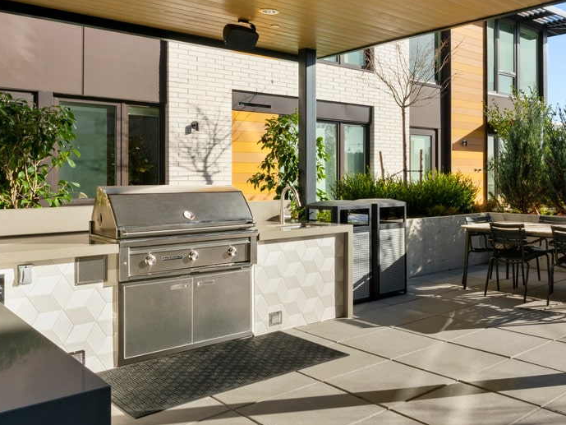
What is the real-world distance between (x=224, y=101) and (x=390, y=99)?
3.64 metres

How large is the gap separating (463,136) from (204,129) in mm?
6169

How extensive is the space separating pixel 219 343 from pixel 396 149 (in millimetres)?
7397

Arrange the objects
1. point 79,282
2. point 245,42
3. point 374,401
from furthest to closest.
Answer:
point 245,42
point 79,282
point 374,401

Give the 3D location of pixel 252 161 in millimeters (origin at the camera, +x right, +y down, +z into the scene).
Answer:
(-414, -793, 9517)

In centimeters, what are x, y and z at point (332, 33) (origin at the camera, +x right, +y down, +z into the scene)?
(50, -183, 610)

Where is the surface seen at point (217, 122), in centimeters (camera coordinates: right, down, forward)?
(-89, -131, 905)

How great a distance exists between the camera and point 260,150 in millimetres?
9578

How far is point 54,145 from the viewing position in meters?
6.44

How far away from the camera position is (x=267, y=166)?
863cm

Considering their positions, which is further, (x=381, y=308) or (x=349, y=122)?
(x=349, y=122)

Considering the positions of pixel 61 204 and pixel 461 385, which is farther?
pixel 61 204

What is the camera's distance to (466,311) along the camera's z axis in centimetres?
559

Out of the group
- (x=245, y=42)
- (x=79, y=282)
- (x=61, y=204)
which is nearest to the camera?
(x=79, y=282)

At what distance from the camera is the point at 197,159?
8.86 meters

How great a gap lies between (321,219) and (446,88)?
681cm

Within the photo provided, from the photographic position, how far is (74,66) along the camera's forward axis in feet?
25.7

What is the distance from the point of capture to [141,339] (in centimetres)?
456

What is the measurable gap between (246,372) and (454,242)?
4357 mm

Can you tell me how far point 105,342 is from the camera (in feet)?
14.6

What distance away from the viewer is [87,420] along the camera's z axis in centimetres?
124

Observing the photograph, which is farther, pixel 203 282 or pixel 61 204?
pixel 61 204

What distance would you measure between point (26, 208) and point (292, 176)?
323 cm
